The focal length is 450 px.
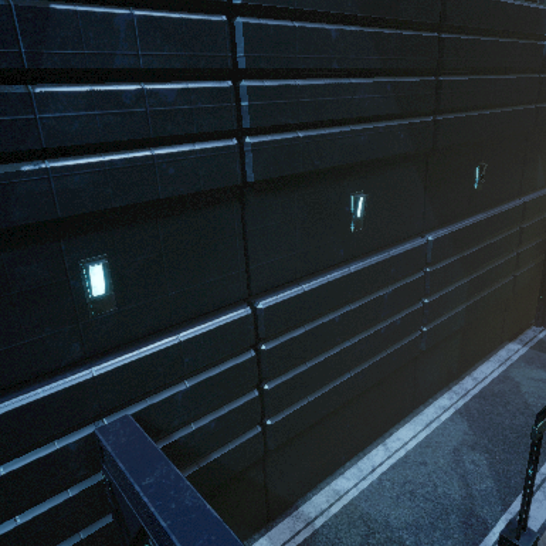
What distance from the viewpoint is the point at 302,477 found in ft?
38.1

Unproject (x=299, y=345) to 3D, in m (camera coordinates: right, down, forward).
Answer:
(0.60, 1.59, 10.00)

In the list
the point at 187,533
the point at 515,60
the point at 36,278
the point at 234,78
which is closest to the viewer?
the point at 187,533

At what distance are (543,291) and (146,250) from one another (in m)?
17.5

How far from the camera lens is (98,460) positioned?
748 centimetres

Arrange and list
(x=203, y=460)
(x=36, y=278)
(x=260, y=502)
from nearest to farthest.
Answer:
(x=36, y=278)
(x=203, y=460)
(x=260, y=502)

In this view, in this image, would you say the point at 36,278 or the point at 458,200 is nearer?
the point at 36,278

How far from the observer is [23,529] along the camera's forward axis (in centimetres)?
695

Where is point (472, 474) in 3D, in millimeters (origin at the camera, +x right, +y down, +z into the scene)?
(5368, 5397, 12191)

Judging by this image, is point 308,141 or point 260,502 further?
point 260,502

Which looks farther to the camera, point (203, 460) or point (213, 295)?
point (203, 460)

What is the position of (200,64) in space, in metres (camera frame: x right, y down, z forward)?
(-1.11, -3.22, 6.96)

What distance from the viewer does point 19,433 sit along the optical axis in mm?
6559

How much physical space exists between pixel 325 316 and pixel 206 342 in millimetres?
3224

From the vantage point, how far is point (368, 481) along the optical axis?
12.2m

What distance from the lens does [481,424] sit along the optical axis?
13958 mm

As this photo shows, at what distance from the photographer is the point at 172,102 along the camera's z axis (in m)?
6.82

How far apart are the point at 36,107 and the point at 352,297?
24.7 ft

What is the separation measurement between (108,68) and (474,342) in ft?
49.2

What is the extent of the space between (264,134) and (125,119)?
107 inches

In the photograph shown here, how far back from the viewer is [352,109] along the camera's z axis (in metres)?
9.30

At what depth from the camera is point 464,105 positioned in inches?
471

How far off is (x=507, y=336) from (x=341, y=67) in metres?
14.2
